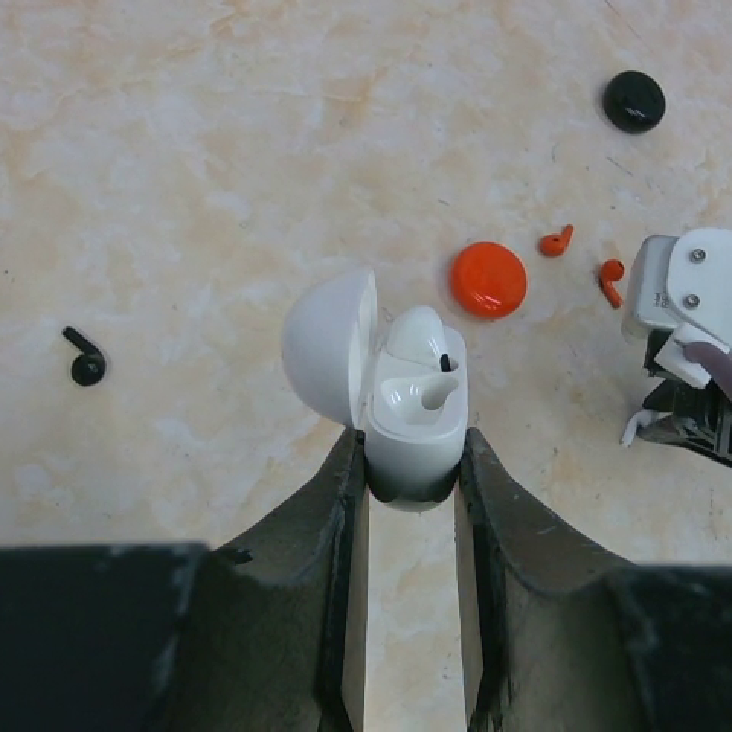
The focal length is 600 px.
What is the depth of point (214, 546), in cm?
29.4
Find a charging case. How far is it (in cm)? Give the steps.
Position in the image: (400, 397)
Endpoints: (318, 285), (456, 466)
Size in pixels = √((456 - 318)² + (466 - 285)²) = 228 px
Physical size ≈ 4.8 cm
Depth = focal length × physical size / size in pixels = 600 × 4.8 / 228 = 12.6 cm
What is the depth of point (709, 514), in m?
0.38
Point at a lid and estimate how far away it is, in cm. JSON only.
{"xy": [330, 327], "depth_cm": 11.7}
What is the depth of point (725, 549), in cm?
38.0
